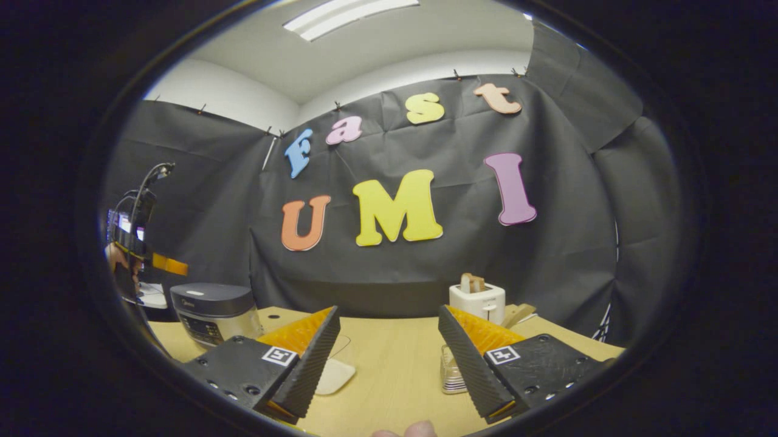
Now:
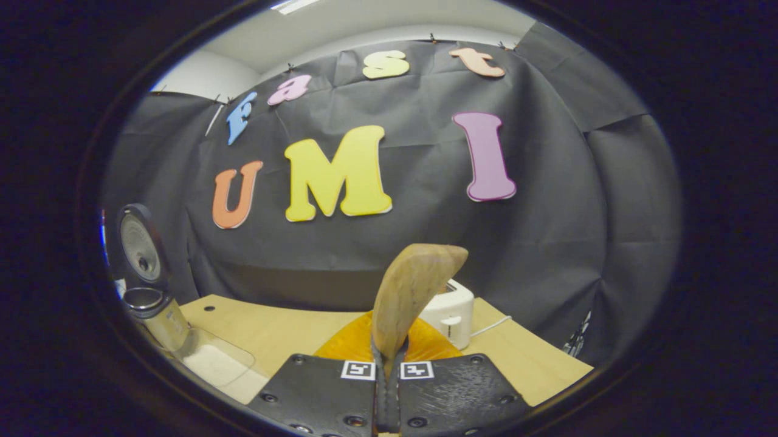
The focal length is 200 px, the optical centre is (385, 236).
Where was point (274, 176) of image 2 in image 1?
[342, 209]
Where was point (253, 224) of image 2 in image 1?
[323, 248]
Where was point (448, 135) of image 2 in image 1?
[482, 175]
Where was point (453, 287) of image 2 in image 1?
[491, 289]
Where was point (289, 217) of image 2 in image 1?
[359, 242]
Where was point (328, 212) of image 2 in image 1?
[393, 239]
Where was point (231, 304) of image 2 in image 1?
[293, 313]
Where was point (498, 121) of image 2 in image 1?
[519, 158]
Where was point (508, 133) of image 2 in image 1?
[528, 167]
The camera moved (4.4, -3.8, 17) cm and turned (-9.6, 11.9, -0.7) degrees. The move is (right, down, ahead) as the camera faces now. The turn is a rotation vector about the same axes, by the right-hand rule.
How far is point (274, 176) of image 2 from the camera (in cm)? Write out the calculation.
Match in image 1: (342, 209)
Lens distortion: too large to triangulate
Depth by eye ≈ 61.1 cm
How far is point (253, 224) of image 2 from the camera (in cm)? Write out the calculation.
Match in image 1: (323, 248)
Lens distortion: too large to triangulate
Depth by eye ≈ 62.6 cm
